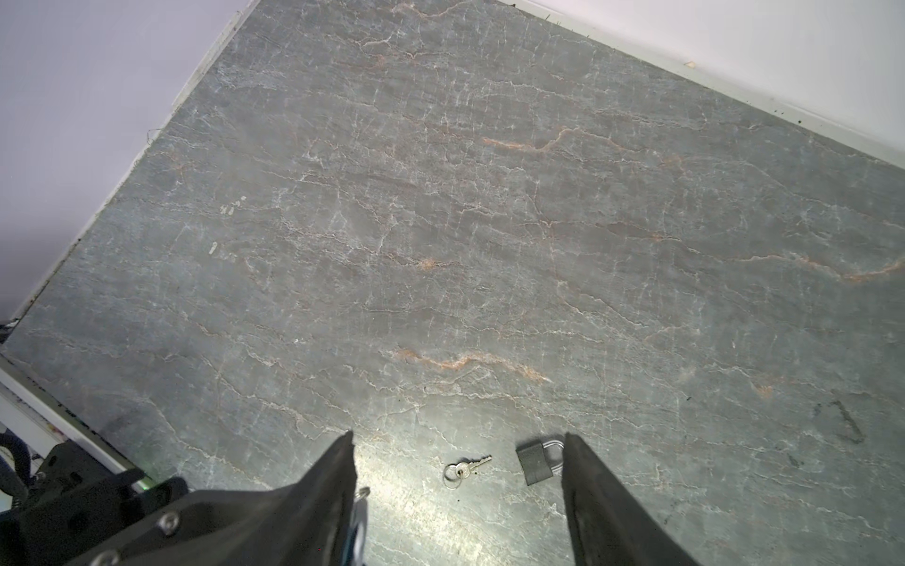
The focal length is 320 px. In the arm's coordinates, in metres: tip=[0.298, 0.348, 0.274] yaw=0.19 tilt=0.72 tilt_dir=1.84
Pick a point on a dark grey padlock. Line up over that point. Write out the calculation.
Dark grey padlock: pixel (536, 462)
Where the gripper would land: (470, 384)
Error right in the picture: about 0.066 m
Error up in the picture: about -0.069 m
Picture right, in the arm's axes = (cos(yaw), sin(yaw)) = (cos(0.19), sin(0.19)) = (0.982, 0.189)
Picture up, in the arm's axes = (-sin(yaw), cos(yaw)) = (-0.189, 0.982)
Move = error right * picture right + error up * picture up = 0.066 * (0.982, 0.189) + (-0.069) * (-0.189, 0.982) = (0.078, -0.055) m
Goal = tip + move = (0.298, 0.348) + (0.078, -0.055) = (0.376, 0.293) m
Length of the move = sqrt(0.078^2 + (-0.055)^2) = 0.095 m
Already lined up (within 0.02 m)? 0.095 >= 0.02, so no
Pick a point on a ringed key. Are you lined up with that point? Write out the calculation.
Ringed key: pixel (462, 470)
Where the gripper would land: (470, 384)
Error right in the picture: about -0.008 m
Error up in the picture: about -0.080 m
Picture right, in the arm's axes = (cos(yaw), sin(yaw)) = (cos(0.19), sin(0.19)) = (0.982, 0.189)
Picture up, in the arm's axes = (-sin(yaw), cos(yaw)) = (-0.189, 0.982)
Move = error right * picture right + error up * picture up = -0.008 * (0.982, 0.189) + (-0.080) * (-0.189, 0.982) = (0.007, -0.080) m
Goal = tip + move = (0.298, 0.348) + (0.007, -0.080) = (0.305, 0.268) m
Length of the move = sqrt(0.007^2 + (-0.080)^2) = 0.080 m
Lined up (within 0.02 m)? 0.080 >= 0.02, so no
